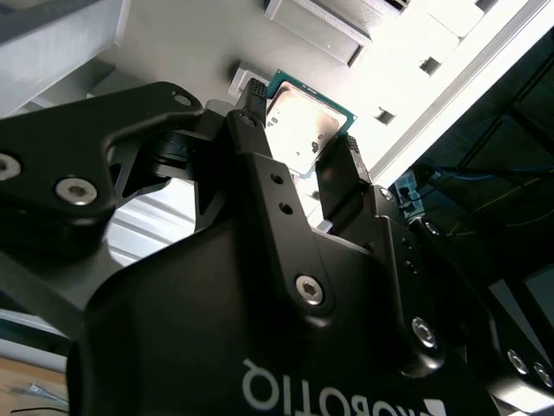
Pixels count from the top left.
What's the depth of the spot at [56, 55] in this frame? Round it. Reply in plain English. The range from the camera to the spot at [56, 55] is 0.14 metres.
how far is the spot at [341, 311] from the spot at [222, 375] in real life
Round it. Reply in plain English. The Euclidean distance from the spot at [222, 375] to the spot at [341, 311] measures 0.03 metres.
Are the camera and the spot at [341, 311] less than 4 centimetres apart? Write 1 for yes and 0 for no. 0
